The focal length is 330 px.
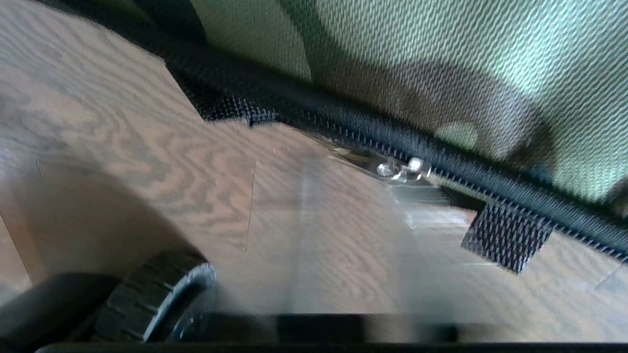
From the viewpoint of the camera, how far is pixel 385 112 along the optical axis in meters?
0.080

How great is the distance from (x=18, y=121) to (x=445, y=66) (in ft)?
1.731

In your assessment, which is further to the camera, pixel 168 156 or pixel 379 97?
pixel 168 156

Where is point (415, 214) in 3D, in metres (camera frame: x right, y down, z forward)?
(0.087, 0.033, 0.277)

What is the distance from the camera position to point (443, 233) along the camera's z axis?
0.277 m

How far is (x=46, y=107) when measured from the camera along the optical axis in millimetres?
378

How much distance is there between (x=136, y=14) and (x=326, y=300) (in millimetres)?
348

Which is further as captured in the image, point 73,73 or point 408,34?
point 73,73

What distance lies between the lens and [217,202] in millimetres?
357

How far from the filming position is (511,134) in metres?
0.072

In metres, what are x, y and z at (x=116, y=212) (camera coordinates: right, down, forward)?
(-0.265, 0.049, 0.435)

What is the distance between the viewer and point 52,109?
1.233ft

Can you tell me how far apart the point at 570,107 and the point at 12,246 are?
0.833 metres

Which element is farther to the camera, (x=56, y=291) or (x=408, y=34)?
(x=56, y=291)

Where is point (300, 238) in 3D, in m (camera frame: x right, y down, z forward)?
(-0.014, 0.065, 0.339)

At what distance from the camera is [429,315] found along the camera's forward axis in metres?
0.328

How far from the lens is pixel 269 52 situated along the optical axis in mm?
81

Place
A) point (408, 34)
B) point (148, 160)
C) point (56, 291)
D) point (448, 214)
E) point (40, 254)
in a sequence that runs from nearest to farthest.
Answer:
point (408, 34) < point (448, 214) < point (148, 160) < point (56, 291) < point (40, 254)

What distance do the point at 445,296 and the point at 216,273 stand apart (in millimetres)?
280

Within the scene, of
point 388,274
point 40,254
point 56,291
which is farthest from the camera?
point 40,254

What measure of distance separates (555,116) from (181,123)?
1.027ft

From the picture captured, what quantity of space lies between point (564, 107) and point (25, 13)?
0.442 m

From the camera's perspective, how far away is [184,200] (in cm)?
37.4
